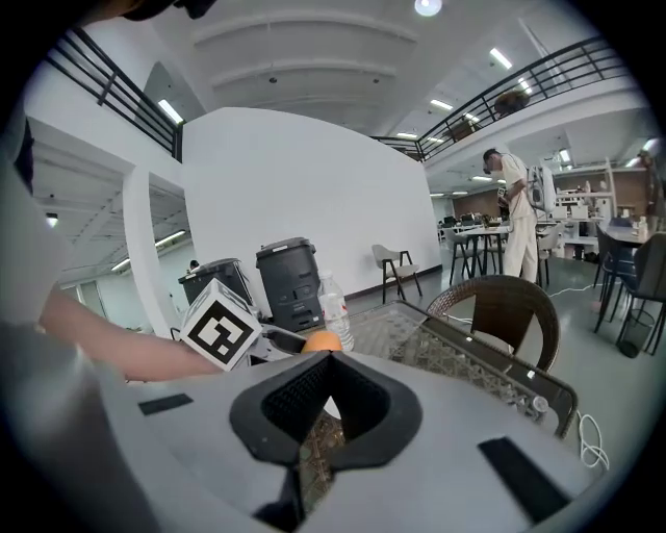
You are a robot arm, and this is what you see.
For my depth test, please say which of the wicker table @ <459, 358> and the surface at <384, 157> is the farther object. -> The surface at <384, 157>.
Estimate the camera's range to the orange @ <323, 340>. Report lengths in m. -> 0.24 meters.
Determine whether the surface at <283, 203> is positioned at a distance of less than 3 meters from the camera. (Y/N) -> Y.
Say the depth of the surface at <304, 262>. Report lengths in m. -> 1.40 meters.
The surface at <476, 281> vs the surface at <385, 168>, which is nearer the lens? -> The surface at <476, 281>.
